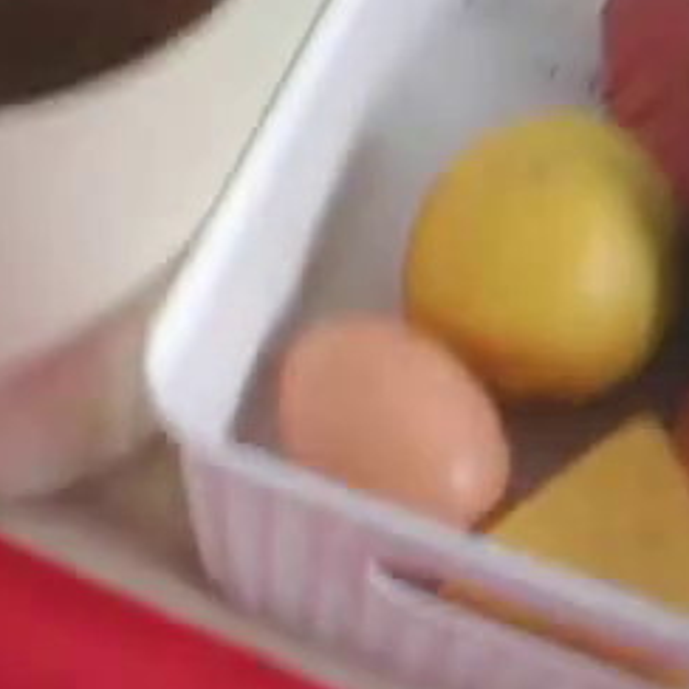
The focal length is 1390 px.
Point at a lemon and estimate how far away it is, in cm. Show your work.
Location: (540, 264)
Endpoints: (542, 117), (542, 396)
Span in the image = 396 - 117 = 279 px
Actual span ≈ 5.8 cm
Distance from the camera = focal length · actual span / span in the image = 1390 · 5.8 / 279 = 28.9 cm
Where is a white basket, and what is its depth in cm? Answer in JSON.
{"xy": [458, 24], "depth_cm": 36.7}
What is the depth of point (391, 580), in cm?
23.9
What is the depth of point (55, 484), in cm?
29.8
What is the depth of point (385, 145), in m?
0.346
